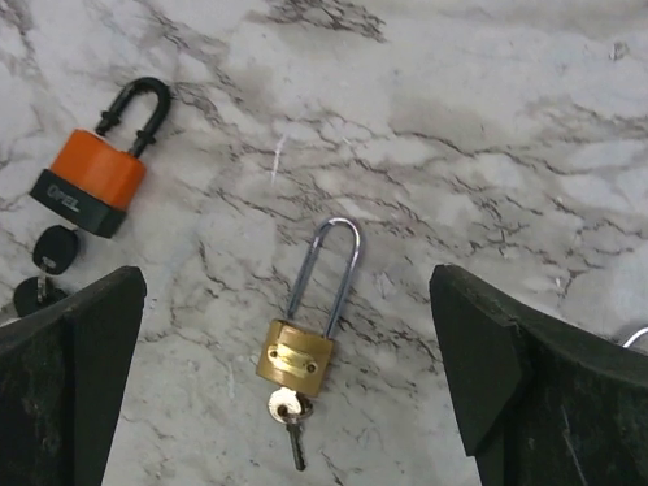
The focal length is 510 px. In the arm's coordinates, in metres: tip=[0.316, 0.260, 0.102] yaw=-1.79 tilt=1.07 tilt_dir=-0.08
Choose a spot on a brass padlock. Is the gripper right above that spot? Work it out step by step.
Brass padlock: at (298, 351)
Where the gripper would land: (337, 285)
Gap right in the picture ~ -0.017 m
Gap up in the picture ~ -0.028 m
Picture right, in the arm's axes = (cos(yaw), sin(yaw)) = (cos(-1.79), sin(-1.79)) = (-0.217, -0.976)
Picture up, in the arm's axes = (-sin(yaw), cos(yaw)) = (0.976, -0.217)
Move = gap right * picture right + gap up * picture up = -0.017 * (-0.217, -0.976) + (-0.028) * (0.976, -0.217) = (-0.024, 0.023) m
New position = tip + move = (0.316, 0.260) + (-0.024, 0.023) = (0.292, 0.283) m
Distance to move = sqrt((-0.024)**2 + 0.023**2) = 0.033 m
Lined up (within 0.02 m)? 0.033 >= 0.02, so no
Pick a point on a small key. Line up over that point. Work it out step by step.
Small key: at (295, 419)
Where the gripper would land: (337, 285)
Gap right in the picture ~ -0.020 m
Gap up in the picture ~ -0.058 m
Picture right, in the arm's axes = (cos(yaw), sin(yaw)) = (cos(-1.79), sin(-1.79)) = (-0.217, -0.976)
Picture up, in the arm's axes = (-sin(yaw), cos(yaw)) = (0.976, -0.217)
Move = gap right * picture right + gap up * picture up = -0.020 * (-0.217, -0.976) + (-0.058) * (0.976, -0.217) = (-0.052, 0.032) m
New position = tip + move = (0.316, 0.260) + (-0.052, 0.032) = (0.264, 0.292) m
Distance to move = sqrt((-0.052)**2 + 0.032**2) = 0.061 m
Already lined up (within 0.02 m)? 0.061 >= 0.02, so no
